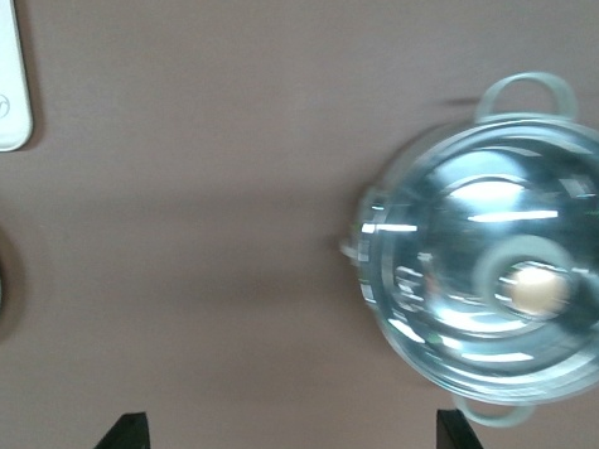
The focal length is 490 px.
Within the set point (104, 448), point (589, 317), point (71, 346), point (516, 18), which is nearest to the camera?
point (104, 448)

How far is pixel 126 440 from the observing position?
0.133 meters

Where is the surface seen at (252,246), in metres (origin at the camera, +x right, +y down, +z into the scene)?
(-0.052, 0.026, 0.560)

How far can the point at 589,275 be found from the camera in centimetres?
43.0

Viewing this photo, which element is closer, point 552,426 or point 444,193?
point 444,193

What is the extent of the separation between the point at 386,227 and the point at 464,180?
86mm

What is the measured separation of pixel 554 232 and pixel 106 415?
57.4cm

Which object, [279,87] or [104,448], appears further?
[279,87]

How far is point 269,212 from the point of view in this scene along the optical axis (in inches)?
21.62

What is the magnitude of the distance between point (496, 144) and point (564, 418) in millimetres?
341

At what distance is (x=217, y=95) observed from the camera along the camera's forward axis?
0.533 metres

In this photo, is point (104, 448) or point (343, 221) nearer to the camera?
point (104, 448)

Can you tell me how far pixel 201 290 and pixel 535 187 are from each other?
0.378 metres

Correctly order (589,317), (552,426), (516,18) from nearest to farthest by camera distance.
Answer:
(589,317) < (516,18) < (552,426)

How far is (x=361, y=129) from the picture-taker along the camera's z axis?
1.692ft

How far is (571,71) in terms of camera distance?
0.474 m

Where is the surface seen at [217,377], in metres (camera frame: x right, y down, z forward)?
(-0.100, 0.189, 0.599)

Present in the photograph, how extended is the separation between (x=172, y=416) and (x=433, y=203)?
42.5 centimetres

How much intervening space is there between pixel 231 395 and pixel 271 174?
278 mm

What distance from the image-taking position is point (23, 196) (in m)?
0.590

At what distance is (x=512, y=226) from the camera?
448 mm

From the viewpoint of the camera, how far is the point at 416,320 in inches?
18.05

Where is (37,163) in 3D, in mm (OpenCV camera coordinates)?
(-302, -70, 580)
